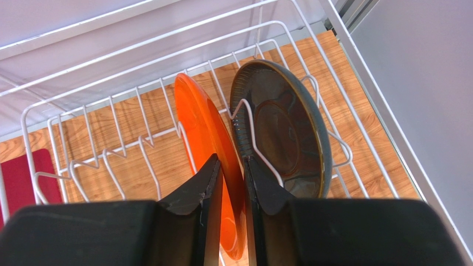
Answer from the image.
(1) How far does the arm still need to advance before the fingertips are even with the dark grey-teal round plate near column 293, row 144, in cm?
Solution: 2.8 cm more.
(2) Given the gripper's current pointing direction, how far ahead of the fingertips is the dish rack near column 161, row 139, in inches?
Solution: About 3.3 in along the axis.
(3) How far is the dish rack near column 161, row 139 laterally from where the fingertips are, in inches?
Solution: Roughly 3.2 in left.
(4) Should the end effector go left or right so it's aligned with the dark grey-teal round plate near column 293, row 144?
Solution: Right.
